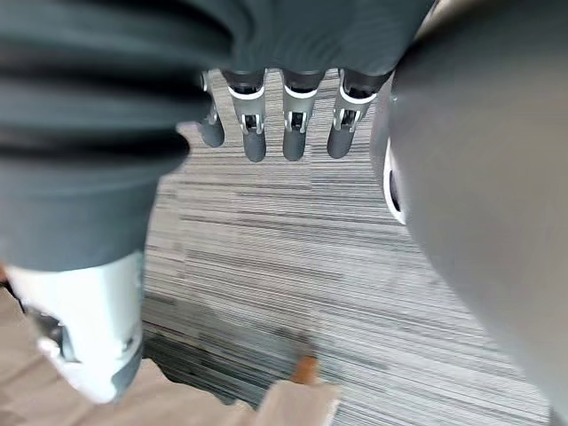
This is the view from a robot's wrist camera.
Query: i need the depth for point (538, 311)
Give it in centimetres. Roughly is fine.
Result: 7 cm.
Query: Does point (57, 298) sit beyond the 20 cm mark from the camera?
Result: No.
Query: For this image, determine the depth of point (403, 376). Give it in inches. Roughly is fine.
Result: 26 in.
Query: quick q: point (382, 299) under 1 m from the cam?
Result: Yes.
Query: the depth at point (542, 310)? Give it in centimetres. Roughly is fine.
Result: 7 cm.
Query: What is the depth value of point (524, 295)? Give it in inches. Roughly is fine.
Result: 3 in.
